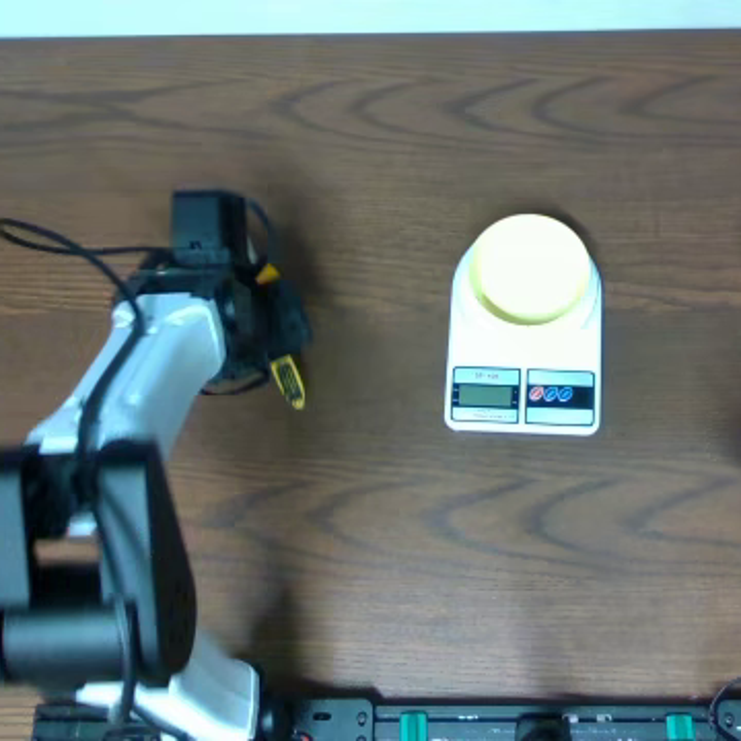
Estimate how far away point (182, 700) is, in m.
0.56
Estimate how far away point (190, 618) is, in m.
0.51
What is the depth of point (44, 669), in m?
0.47
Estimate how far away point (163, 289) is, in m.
0.64
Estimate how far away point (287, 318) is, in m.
0.83
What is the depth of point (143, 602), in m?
0.46
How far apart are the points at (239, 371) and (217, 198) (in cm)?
18.2
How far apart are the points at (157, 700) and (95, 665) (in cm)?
7.6
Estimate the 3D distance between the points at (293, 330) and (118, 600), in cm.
39.5
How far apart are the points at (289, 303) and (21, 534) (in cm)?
39.8
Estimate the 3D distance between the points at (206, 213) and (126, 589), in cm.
33.6
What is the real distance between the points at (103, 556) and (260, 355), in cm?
37.8
